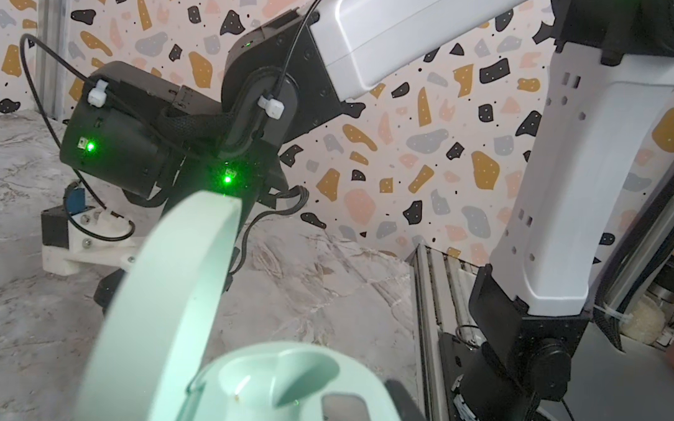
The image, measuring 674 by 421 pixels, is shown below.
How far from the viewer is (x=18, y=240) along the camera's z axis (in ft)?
1.367

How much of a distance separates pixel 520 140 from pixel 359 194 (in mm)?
267

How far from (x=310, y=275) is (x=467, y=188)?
0.322 metres

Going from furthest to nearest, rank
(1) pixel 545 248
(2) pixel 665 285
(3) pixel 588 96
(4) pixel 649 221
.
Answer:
(2) pixel 665 285, (4) pixel 649 221, (1) pixel 545 248, (3) pixel 588 96

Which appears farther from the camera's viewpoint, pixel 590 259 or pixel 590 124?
pixel 590 259

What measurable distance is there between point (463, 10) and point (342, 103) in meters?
0.087

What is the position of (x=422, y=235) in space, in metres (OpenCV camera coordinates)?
(0.145, 0.038, 0.768)

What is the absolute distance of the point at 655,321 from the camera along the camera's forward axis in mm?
726

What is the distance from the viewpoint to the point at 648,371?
665 millimetres

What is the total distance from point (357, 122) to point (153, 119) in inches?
19.44

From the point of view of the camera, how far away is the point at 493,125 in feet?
2.251

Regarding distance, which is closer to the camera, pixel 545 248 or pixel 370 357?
pixel 545 248

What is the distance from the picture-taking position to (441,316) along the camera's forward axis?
1.945ft

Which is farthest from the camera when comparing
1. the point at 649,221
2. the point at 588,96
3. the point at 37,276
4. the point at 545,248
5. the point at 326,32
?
the point at 649,221

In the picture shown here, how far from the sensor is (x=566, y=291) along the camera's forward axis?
0.370 metres

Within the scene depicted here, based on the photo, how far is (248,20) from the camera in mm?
656

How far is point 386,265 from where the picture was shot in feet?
2.168

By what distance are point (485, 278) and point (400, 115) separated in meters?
0.348

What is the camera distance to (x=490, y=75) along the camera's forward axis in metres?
0.658

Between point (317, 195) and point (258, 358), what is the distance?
0.680 metres

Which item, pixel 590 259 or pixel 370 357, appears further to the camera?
pixel 370 357

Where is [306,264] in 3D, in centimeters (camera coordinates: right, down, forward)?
(-4.6, 6.8, 58.1)

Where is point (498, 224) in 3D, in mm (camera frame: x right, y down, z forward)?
(267, 18, 746)
